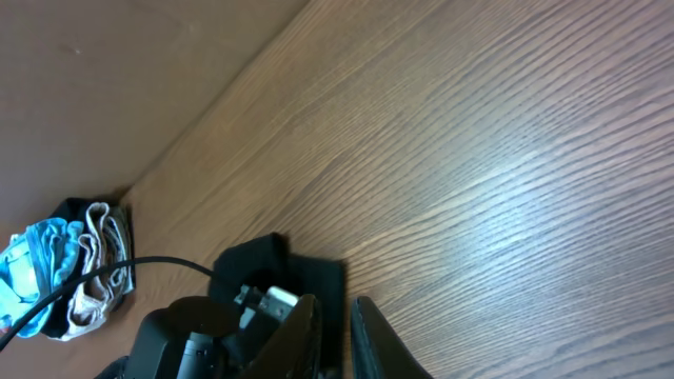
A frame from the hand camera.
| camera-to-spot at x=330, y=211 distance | 18 in. |
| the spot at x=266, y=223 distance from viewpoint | 21 in. |
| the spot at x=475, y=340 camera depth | 13 in. |
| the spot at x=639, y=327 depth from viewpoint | 11 in. |
